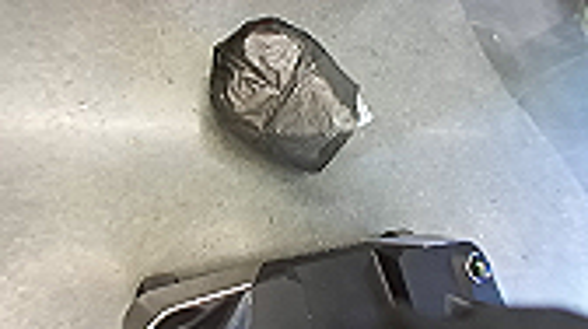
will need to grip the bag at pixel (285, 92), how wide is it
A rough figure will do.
33 cm

